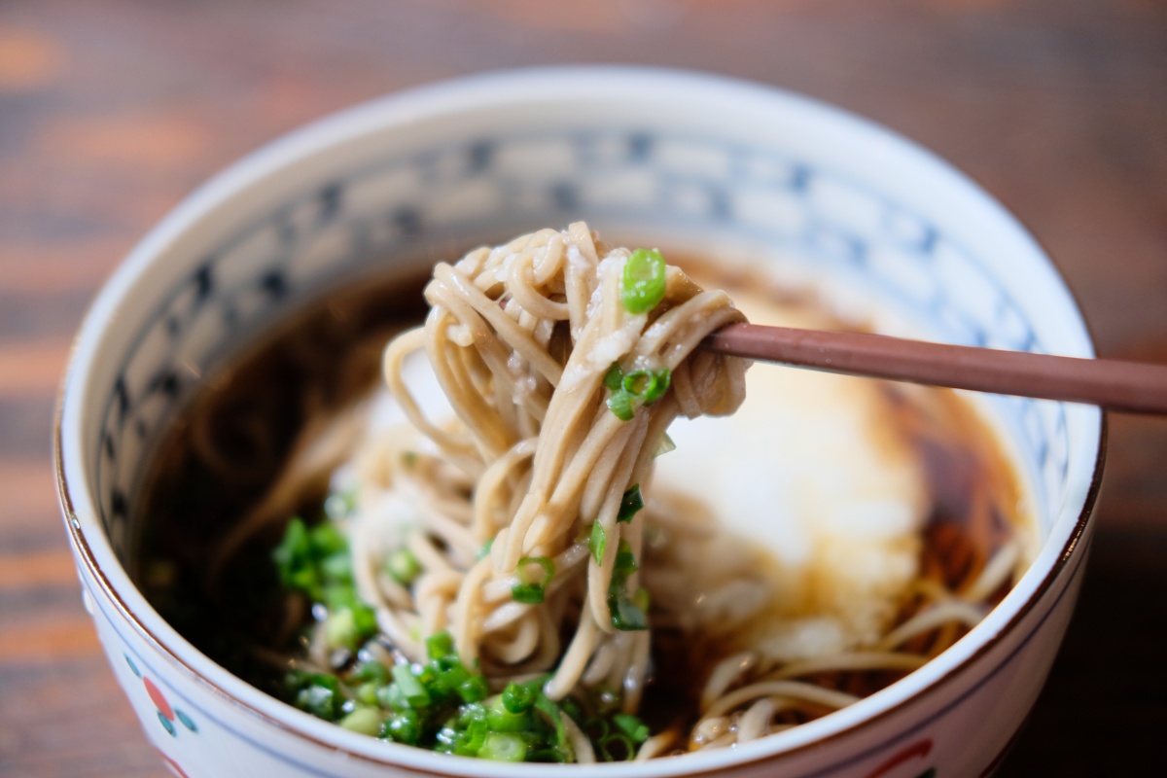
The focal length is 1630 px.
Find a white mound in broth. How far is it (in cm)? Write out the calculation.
Position in the image: (772, 497)
Endpoints: (408, 375), (917, 548)
Size in pixels = sqrt((917 - 408)^2 + (548 - 375)^2) = 538 px
Physical size ≈ 8.3 cm
Distance = focal length * physical size / size in pixels = 1630 * 8.3 / 538 = 25.1 cm
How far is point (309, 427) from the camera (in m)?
0.266
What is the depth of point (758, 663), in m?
0.233
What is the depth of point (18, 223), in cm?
31.6
